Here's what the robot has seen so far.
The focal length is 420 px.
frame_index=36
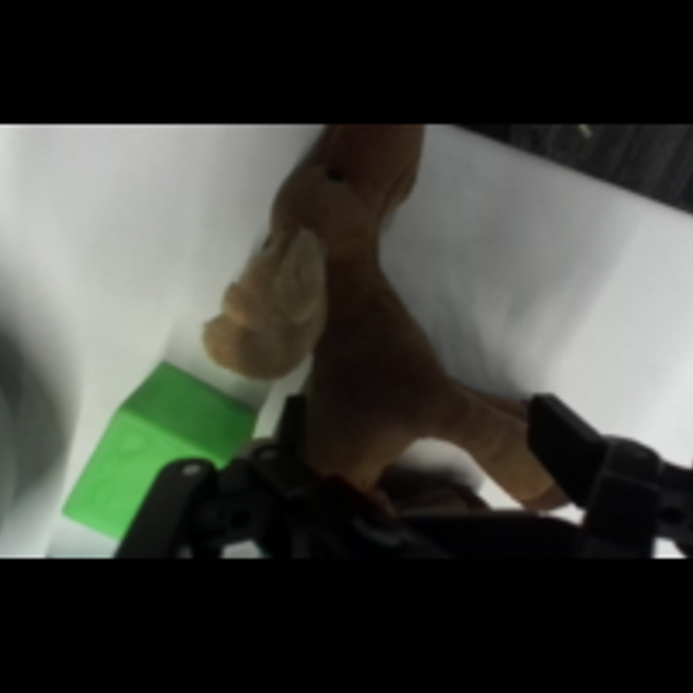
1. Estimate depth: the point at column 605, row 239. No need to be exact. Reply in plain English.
It's roughly 196 mm from the lens.
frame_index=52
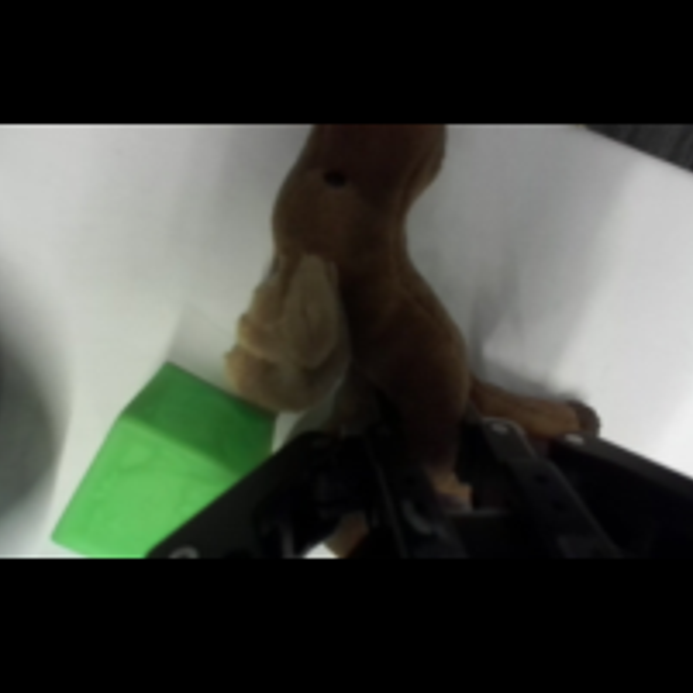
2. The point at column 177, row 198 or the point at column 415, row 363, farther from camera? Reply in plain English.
I think the point at column 177, row 198.
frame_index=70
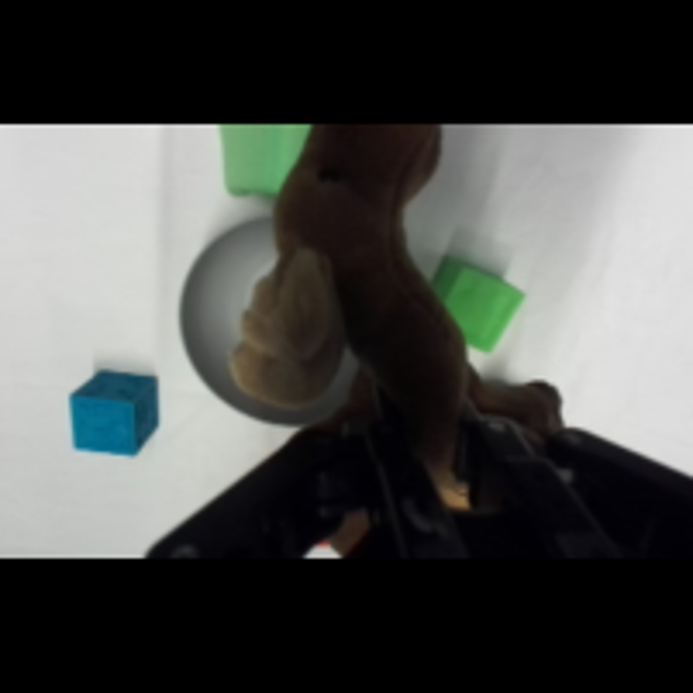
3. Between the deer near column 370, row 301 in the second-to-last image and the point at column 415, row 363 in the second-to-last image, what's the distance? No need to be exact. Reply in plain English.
Close to 24 mm.
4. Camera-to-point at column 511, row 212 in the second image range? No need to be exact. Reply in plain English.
Its depth is about 170 mm.
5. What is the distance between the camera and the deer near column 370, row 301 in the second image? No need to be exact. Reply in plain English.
It's roughly 130 mm from the lens.
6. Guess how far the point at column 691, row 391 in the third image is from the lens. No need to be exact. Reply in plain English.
405 mm.
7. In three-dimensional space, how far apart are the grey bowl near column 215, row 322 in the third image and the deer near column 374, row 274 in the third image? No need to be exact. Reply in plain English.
Close to 257 mm.
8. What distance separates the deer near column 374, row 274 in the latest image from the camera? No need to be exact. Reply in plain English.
That's 128 mm.
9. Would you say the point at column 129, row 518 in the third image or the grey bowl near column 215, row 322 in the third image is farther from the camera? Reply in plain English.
It's the point at column 129, row 518 in the third image.
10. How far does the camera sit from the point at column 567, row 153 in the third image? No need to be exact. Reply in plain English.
About 333 mm from the camera.
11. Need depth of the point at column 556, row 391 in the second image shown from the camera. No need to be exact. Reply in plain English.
Looks like 195 mm.
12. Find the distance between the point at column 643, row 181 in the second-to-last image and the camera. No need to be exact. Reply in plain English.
Around 171 mm.
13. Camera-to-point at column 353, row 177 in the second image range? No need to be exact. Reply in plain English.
127 mm from the camera.
